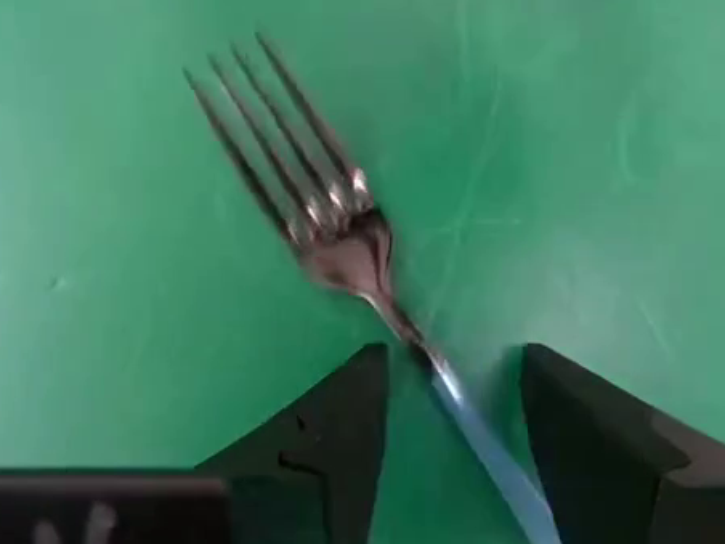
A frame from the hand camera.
Q: Measure the blue-handled fork at x=366, y=276 to pixel x=226, y=98, straight line. [centimeters]
A: Looks like 5.3 centimeters.
Q: I want to know how far the blue-handled fork at x=366, y=276 is from the camera. [centimeters]
A: About 11.1 centimeters from the camera.
Q: Need depth of pixel x=254, y=133 from the camera. [centimeters]
A: Close to 12.1 centimeters.
Q: I need to know if pixel x=226, y=98 is closer than 30 centimeters to the camera. Write 1 for yes and 0 for no.
A: 1
Q: How far is it from pixel x=550, y=47 over to pixel x=562, y=323? [centimeters]
A: My estimate is 6.6 centimeters.
Q: At what distance from the camera does pixel x=177, y=66 appear? [centimeters]
A: I'd say 12.5 centimeters.
Q: depth of pixel x=629, y=98
[centimeters]
A: Roughly 11.8 centimeters from the viewpoint.
